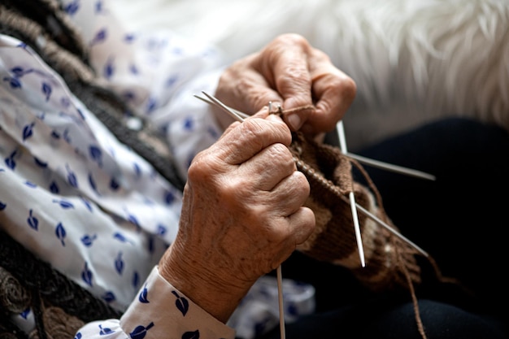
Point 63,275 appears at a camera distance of 0.554m.
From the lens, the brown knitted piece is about 0.543m away.
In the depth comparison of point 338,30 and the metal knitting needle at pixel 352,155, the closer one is the metal knitting needle at pixel 352,155.
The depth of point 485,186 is 0.618m.
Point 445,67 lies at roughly 0.696m from the camera.
